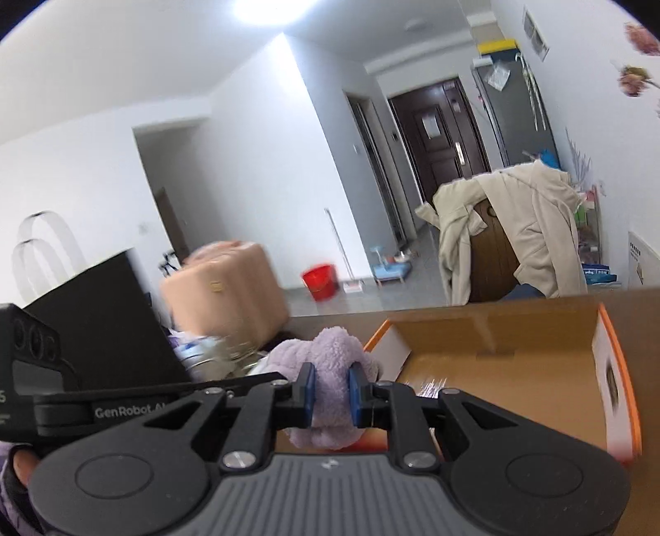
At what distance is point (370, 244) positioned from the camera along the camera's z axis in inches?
117.58

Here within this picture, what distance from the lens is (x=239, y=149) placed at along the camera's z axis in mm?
2983

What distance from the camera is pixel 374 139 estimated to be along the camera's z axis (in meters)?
3.593

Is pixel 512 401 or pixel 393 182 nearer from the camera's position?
pixel 512 401

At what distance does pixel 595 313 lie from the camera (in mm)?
285

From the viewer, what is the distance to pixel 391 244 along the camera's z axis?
3.419 metres

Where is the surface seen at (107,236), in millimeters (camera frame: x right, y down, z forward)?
(-1936, -528, 2081)

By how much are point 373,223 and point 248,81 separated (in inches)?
80.99

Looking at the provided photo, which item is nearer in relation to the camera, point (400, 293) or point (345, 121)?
point (400, 293)

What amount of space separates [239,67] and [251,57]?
192 mm

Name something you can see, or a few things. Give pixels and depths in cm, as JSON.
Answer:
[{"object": "open cardboard box", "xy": [495, 354], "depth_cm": 39.3}]

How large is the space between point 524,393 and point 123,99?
3.508m

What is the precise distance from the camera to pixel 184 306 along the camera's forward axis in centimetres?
69.9

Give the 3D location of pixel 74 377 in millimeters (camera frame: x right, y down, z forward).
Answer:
(-341, 105, 287)

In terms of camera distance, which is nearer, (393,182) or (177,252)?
(393,182)

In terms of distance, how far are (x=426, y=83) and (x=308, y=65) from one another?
204.9 cm

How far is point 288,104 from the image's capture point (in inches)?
97.65

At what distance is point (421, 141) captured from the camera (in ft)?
13.043
